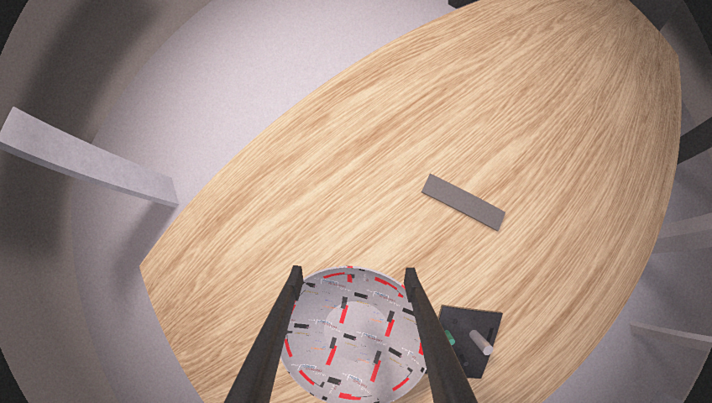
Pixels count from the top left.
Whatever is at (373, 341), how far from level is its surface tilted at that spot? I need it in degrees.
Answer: 0
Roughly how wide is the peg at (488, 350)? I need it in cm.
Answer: 1.0
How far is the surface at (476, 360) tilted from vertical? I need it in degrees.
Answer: 90
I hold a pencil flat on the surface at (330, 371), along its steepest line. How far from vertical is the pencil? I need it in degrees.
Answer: 50
